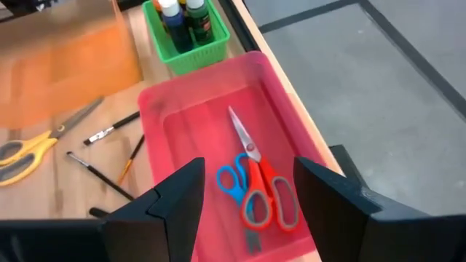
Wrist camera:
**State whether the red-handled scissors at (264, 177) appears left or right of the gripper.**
Right, judging by the image.

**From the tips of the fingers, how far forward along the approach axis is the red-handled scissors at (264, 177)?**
Still 7 in.

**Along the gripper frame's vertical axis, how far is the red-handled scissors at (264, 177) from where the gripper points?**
Move the gripper 4 in down.

